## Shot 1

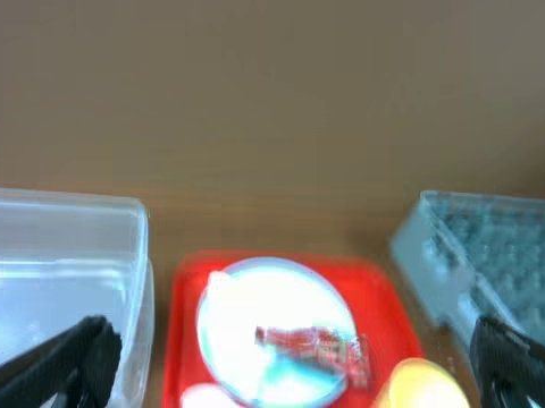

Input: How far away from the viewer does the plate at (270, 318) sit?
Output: roughly 17.5 inches
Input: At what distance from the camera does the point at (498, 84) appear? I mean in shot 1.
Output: roughly 21.9 inches
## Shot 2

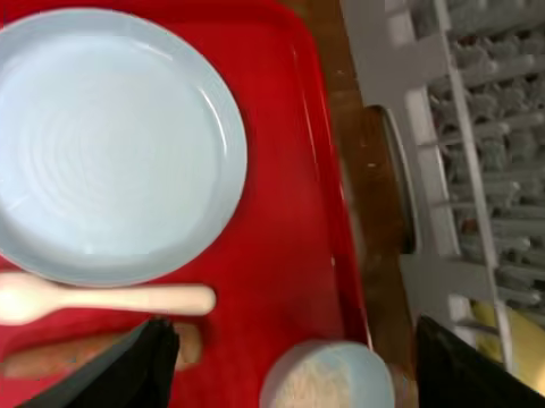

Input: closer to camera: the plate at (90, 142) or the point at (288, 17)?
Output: the plate at (90, 142)
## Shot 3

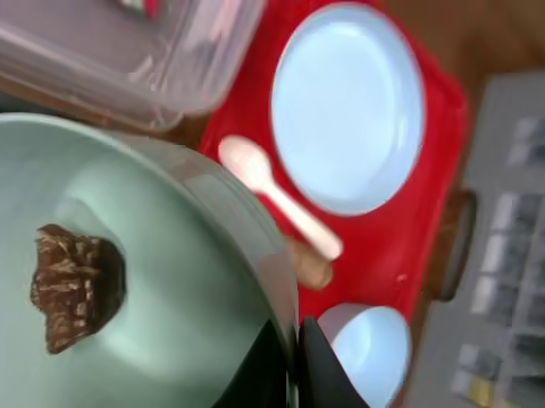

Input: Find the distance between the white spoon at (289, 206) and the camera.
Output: roughly 12.7 inches
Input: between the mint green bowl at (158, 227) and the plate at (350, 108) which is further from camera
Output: the plate
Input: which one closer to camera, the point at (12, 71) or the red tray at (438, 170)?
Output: the point at (12, 71)
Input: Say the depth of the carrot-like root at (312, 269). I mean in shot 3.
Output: roughly 12.2 inches
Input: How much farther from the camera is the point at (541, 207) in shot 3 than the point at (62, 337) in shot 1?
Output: 12.2 inches
